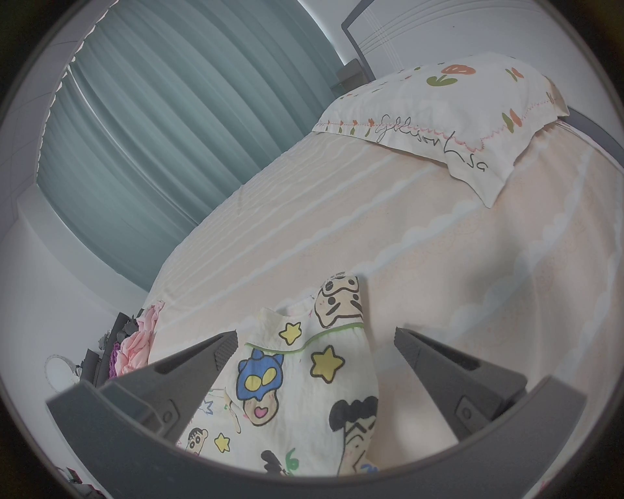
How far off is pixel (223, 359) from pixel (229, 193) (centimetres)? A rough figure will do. I'd say 138 centimetres.
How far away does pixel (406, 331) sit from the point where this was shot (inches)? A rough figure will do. Estimated at 3 inches.
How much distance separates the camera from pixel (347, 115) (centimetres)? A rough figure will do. I'd estimate 38 centimetres.
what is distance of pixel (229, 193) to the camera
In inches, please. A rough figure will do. It's 48 inches away.
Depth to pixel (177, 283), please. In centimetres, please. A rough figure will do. I'd say 49 centimetres.
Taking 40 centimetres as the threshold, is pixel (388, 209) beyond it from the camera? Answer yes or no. No.
